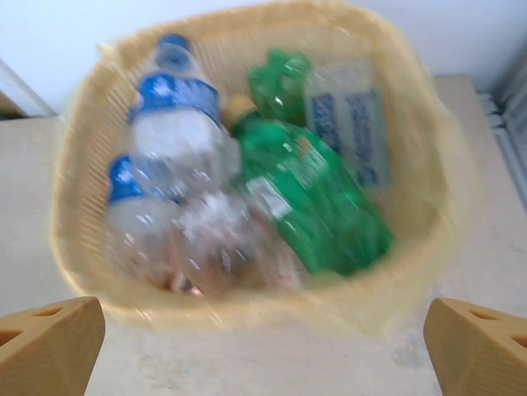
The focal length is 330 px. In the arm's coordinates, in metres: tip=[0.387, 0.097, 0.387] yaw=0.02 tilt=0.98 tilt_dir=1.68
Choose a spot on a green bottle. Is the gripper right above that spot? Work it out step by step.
Green bottle: pixel (317, 199)
Spot straight below the gripper: (300, 361)
Error right in the image ≈ 0.023 m
Error up in the image ≈ 0.091 m
Image right, in the arm's axes = (cos(yaw), sin(yaw)) = (cos(0.02), sin(0.02)) = (1.000, 0.020)
Image up, in the arm's axes = (-sin(yaw), cos(yaw)) = (-0.020, 1.000)
Move = error right × image right + error up × image up = 0.023 × (1.000, 0.020) + 0.091 × (-0.020, 1.000) = (0.021, 0.091) m
Goal = tip + move = (0.387, 0.097) + (0.021, 0.091) = (0.408, 0.188) m
Length of the move = √(0.021² + 0.091²) = 0.093 m
Lined up (within 0.02 m)? 0.093 ≥ 0.02, so no
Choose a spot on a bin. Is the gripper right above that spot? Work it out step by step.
Bin: pixel (76, 173)
Spot straight below the gripper: (300, 361)
Error right in the image ≈ -0.142 m
Error up in the image ≈ 0.105 m
Image right, in the arm's axes = (cos(yaw), sin(yaw)) = (cos(0.02), sin(0.02)) = (1.000, 0.020)
Image up, in the arm's axes = (-sin(yaw), cos(yaw)) = (-0.020, 1.000)
Move = error right × image right + error up × image up = -0.142 × (1.000, 0.020) + 0.105 × (-0.020, 1.000) = (-0.144, 0.102) m
Goal = tip + move = (0.387, 0.097) + (-0.144, 0.102) = (0.243, 0.199) m
Length of the move = √((-0.144)² + 0.102²) = 0.176 m
Lined up (within 0.02 m)? 0.176 ≥ 0.02, so no
